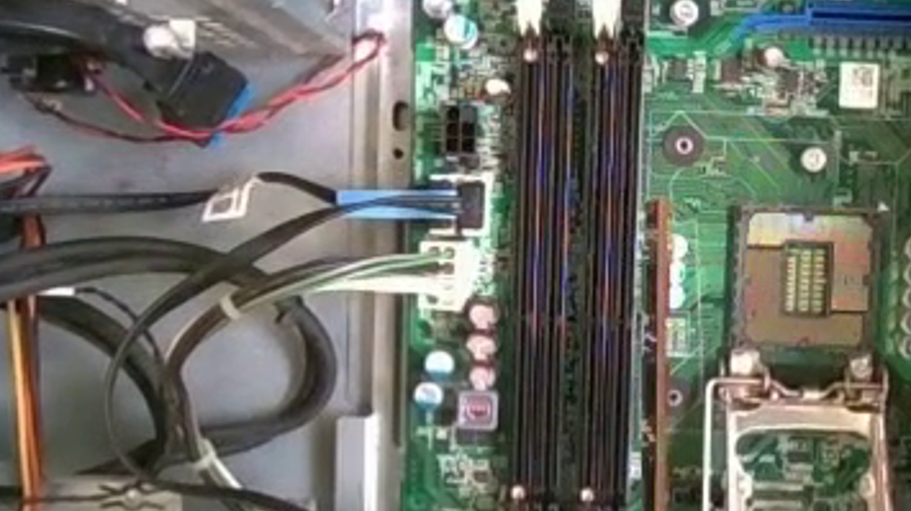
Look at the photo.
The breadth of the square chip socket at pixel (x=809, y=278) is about 41 millimetres.
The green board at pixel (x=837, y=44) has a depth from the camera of 298 millimetres.
